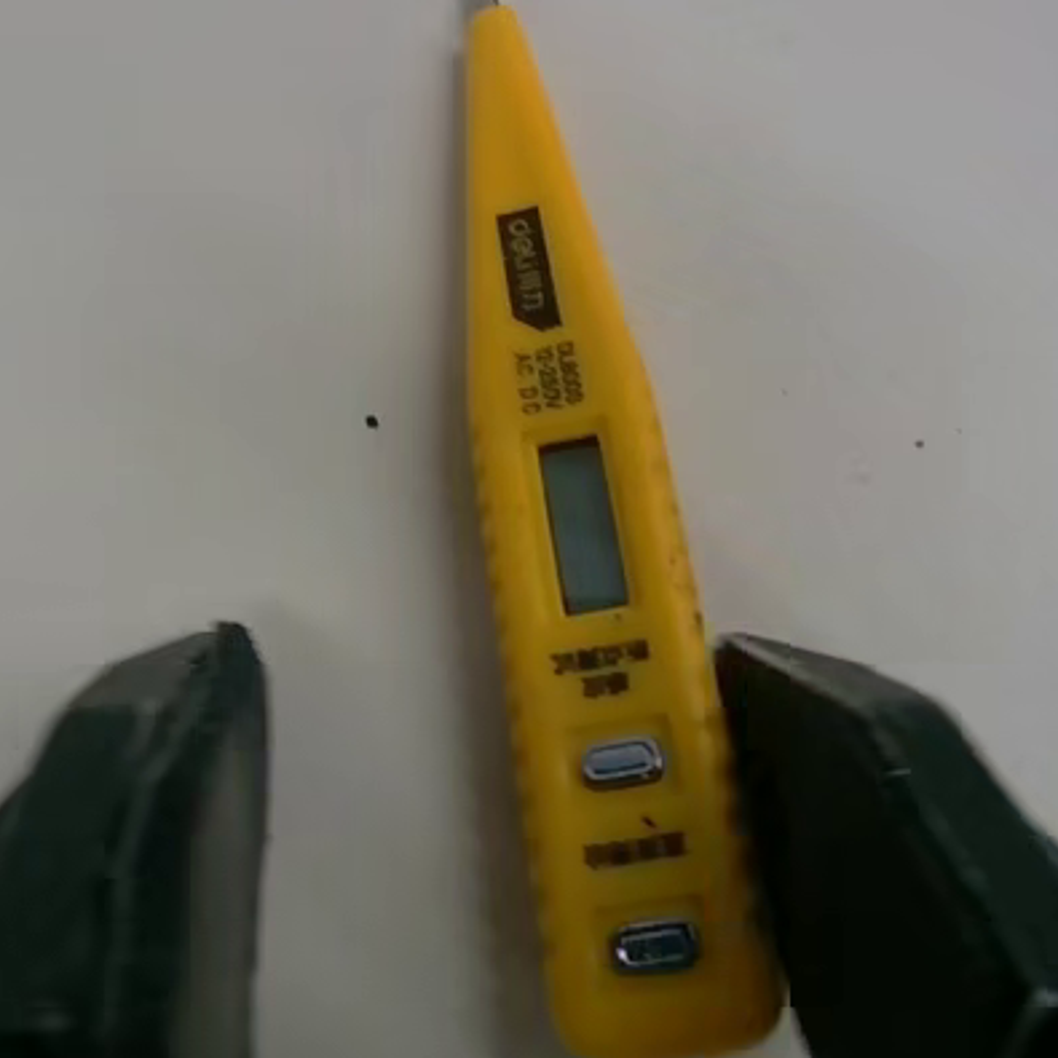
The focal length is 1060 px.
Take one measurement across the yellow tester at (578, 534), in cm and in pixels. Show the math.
True span ≈ 1.8 cm
Edge pixels: (486, 553), (678, 514)
Span in the image = sqrt((678 - 486)^2 + (553 - 514)^2) = 196 px
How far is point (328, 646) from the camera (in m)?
0.098
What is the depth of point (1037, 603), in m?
0.103
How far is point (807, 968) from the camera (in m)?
0.085
